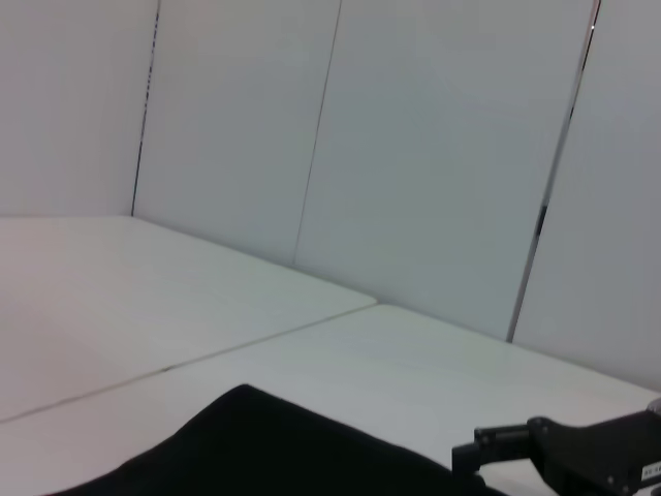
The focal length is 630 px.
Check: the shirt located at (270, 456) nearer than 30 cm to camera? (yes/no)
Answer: No
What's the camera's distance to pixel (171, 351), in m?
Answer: 0.626 m
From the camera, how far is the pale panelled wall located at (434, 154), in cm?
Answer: 92.8 cm
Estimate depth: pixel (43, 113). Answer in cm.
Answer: 102.6 cm
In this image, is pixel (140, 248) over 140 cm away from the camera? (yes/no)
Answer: No
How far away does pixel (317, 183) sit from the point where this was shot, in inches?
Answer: 40.7 in
